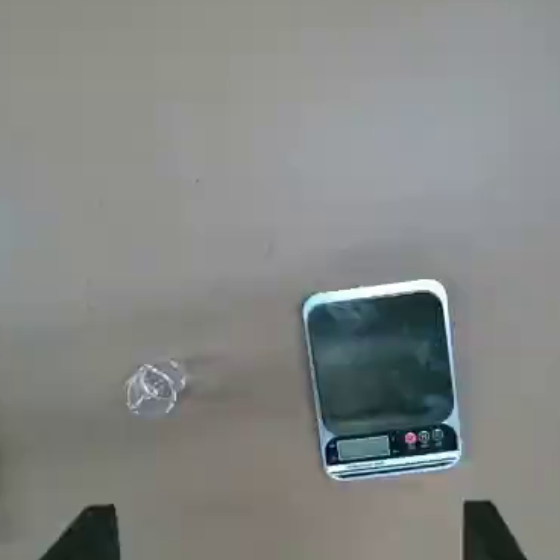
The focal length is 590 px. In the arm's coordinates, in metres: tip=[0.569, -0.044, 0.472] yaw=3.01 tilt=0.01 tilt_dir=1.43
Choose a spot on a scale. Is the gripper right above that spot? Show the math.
Scale: pixel (383, 364)
Going straight down, the gripper lands at: (321, 300)
Error right in the picture ≈ 0.062 m
Error up in the picture ≈ -0.066 m
Picture right, in the arm's axes = (cos(yaw), sin(yaw)) = (cos(3.01), sin(3.01)) = (-0.991, 0.131)
Picture up, in the arm's axes = (-sin(yaw), cos(yaw)) = (-0.131, -0.991)
Move = error right × picture right + error up × picture up = 0.062 × (-0.991, 0.131) + (-0.066) × (-0.131, -0.991) = (-0.053, 0.074) m
Goal = tip + move = (0.569, -0.044) + (-0.053, 0.074) = (0.516, 0.030) m
Length of the move = √((-0.053)² + 0.074²) = 0.091 m
Lined up (within 0.02 m)? 0.091 ≥ 0.02, so no
